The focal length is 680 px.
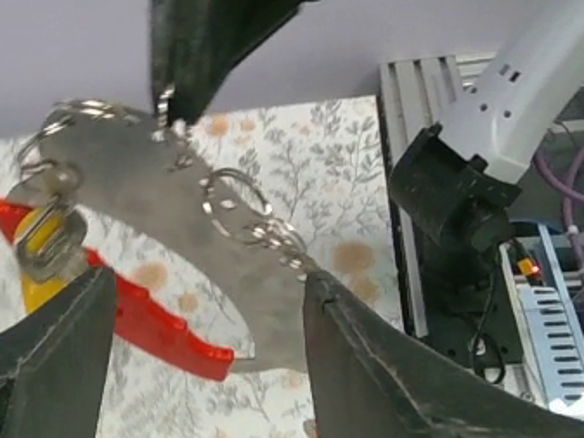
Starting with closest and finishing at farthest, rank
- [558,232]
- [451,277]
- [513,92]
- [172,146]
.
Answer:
[172,146] → [513,92] → [451,277] → [558,232]

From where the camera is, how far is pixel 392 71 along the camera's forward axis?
2.750 feet

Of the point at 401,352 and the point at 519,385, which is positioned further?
the point at 519,385

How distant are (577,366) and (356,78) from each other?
17.59 inches

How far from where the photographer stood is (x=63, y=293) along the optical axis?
12.1cm

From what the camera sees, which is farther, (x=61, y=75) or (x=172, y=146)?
(x=61, y=75)

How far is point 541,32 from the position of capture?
18.95 inches

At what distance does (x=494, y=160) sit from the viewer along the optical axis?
49.6cm

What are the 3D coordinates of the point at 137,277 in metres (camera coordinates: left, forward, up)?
(0.157, 0.673, -0.059)

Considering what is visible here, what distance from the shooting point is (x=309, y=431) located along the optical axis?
1.795ft

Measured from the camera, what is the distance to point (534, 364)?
22.16 inches

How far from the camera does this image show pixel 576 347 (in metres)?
0.567

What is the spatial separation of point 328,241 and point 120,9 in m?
0.375

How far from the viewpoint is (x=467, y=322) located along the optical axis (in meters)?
0.583

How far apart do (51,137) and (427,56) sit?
730 mm

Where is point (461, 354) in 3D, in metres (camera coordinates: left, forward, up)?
(-0.136, 0.567, -0.109)

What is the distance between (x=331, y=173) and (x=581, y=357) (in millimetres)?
298

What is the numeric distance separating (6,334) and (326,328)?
53mm

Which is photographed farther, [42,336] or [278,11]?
[278,11]

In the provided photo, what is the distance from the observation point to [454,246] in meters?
0.530

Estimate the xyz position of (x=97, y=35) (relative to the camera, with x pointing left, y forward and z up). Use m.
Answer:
(0.238, 0.798, 0.225)

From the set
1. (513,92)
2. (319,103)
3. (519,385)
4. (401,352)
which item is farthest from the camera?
(319,103)

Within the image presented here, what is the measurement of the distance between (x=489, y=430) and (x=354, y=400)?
29 mm
